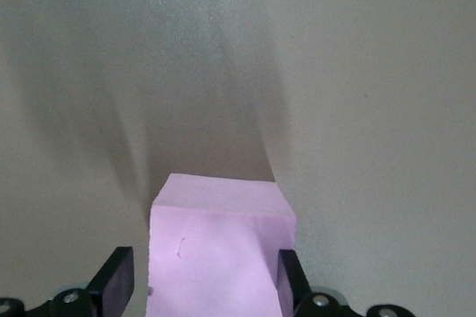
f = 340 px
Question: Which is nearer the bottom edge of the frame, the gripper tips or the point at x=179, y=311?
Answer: the point at x=179, y=311

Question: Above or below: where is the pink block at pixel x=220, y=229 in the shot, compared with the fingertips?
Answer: above

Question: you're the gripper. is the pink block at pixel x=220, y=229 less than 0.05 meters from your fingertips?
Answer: yes

